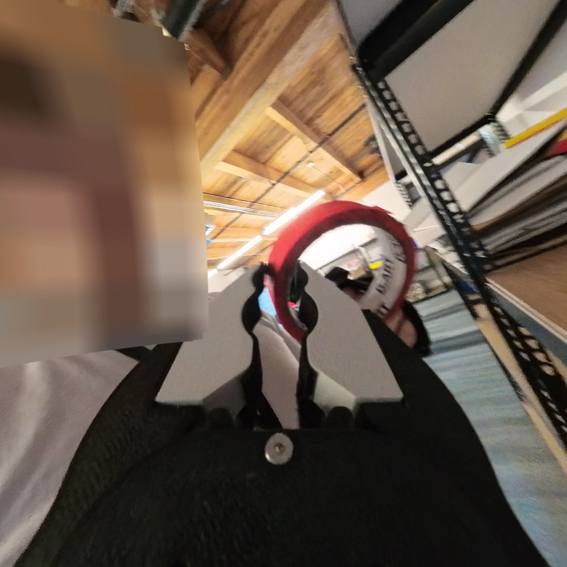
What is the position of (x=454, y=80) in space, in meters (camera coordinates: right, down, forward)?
(0.627, -0.743, 0.869)

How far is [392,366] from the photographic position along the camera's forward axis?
0.072 metres

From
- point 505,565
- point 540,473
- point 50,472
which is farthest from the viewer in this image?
point 540,473

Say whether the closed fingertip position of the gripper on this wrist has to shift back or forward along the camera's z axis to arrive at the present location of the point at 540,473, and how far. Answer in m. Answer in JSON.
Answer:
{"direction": "forward", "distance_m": 1.040}

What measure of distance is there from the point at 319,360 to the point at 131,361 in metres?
0.264

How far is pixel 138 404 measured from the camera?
0.205ft

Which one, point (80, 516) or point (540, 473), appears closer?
point (80, 516)

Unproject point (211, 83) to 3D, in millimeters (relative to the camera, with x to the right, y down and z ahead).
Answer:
(-613, -1715, 2036)

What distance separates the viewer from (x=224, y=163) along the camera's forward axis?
9.479ft

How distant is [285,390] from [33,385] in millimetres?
272

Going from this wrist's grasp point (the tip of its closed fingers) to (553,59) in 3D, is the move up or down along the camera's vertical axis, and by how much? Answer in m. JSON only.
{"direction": "up", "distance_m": 0.858}

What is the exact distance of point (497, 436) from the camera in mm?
1481

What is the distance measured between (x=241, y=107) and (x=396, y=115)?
187.9 cm

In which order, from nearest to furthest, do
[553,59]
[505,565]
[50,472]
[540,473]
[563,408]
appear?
[505,565] → [50,472] → [563,408] → [553,59] → [540,473]

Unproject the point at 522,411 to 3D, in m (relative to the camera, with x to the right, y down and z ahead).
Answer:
(1.573, 0.844, 1.566)

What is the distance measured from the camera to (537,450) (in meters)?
1.303

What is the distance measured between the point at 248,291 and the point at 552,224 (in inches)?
28.64

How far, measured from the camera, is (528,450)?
1.317 meters

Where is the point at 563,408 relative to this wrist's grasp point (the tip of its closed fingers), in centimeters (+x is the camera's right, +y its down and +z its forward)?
(57.4, 26.9, 33.3)

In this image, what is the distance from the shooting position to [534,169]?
0.574 m

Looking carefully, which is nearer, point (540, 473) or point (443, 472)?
point (443, 472)

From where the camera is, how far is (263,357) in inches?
13.83

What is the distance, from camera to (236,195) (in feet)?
14.203

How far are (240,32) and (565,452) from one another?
2.856 m

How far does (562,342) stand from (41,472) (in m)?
0.450

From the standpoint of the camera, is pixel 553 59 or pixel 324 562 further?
pixel 553 59

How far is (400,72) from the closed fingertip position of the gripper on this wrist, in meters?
0.865
